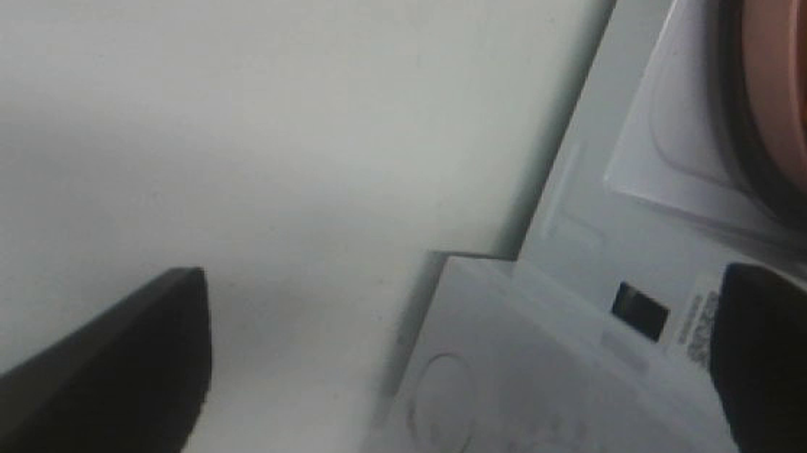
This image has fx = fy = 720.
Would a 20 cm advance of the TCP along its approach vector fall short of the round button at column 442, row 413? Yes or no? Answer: no
